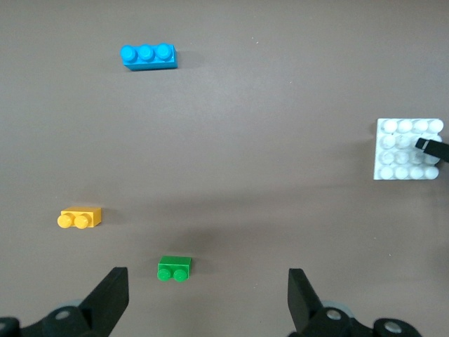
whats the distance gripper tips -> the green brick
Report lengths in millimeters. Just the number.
413
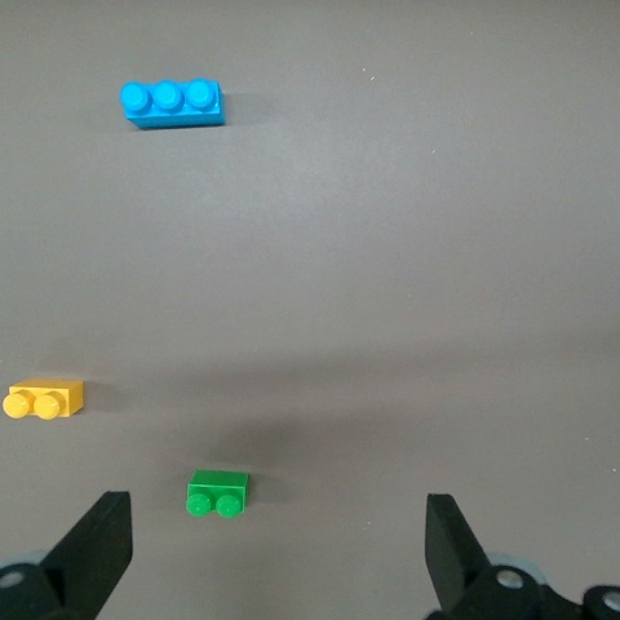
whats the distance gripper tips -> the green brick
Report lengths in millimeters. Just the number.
409
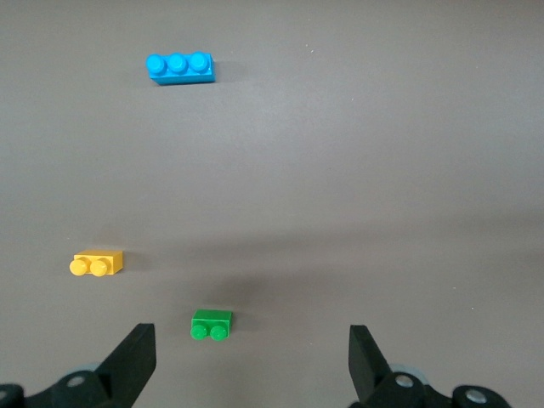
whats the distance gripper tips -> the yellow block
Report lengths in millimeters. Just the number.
440
